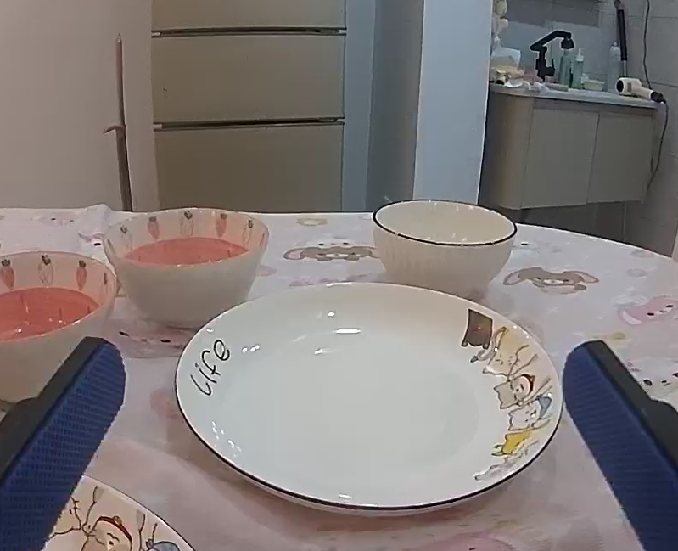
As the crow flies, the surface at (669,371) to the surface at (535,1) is 80.3 inches.
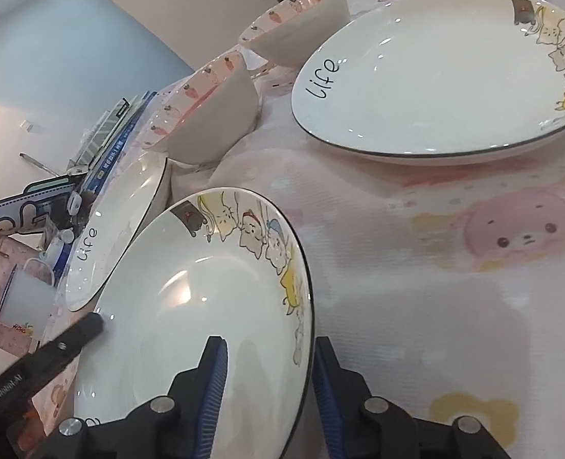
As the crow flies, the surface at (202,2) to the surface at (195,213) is 69.7 inches.
